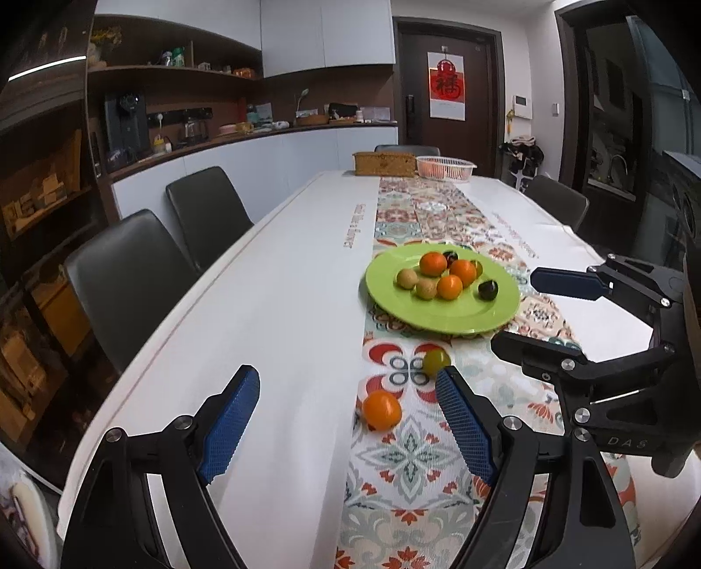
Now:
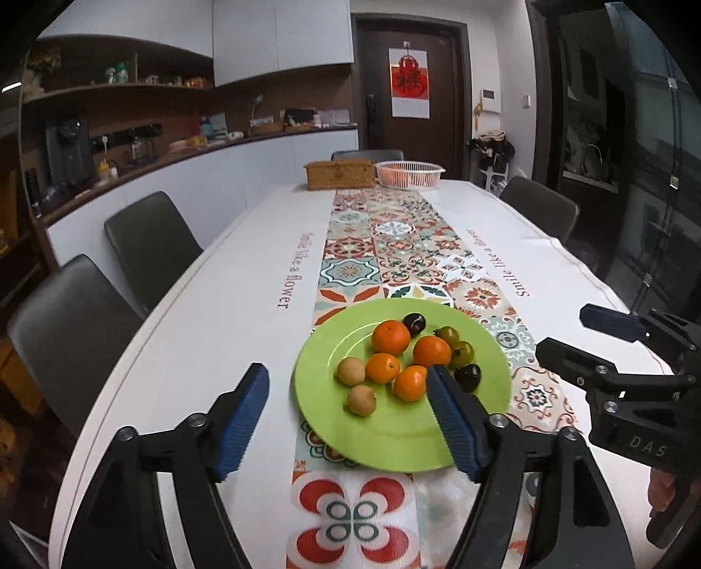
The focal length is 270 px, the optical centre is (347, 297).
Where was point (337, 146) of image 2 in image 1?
[379, 140]
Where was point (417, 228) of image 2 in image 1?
[451, 207]
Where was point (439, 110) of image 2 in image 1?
[474, 113]
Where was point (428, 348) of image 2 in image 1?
[460, 267]
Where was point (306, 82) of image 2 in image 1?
[350, 79]
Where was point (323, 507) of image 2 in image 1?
[387, 360]
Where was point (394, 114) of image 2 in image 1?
[432, 115]
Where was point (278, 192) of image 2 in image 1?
[327, 175]
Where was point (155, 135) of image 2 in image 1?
[206, 117]
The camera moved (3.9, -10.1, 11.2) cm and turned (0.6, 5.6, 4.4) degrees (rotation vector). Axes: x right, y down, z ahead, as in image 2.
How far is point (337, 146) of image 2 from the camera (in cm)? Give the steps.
Same point in image 1: (379, 140)
Lens distortion: too large to triangulate
Depth by eye ≈ 171.1 cm
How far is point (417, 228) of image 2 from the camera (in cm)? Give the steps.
Same point in image 1: (451, 207)
Lens distortion: too large to triangulate
Depth by eye ≈ 60.2 cm
